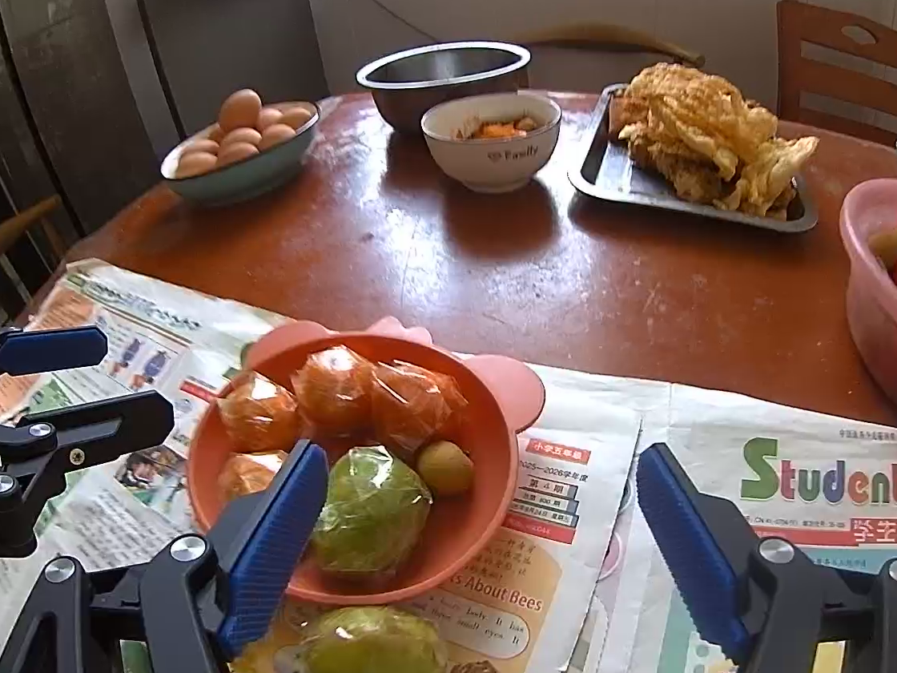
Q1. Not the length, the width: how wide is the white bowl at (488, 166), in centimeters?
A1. About 10 cm

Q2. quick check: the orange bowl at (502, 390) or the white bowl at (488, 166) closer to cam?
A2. The orange bowl

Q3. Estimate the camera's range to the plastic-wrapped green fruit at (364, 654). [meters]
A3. About 0.13 m

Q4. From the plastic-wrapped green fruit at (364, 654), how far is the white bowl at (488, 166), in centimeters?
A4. About 32 cm

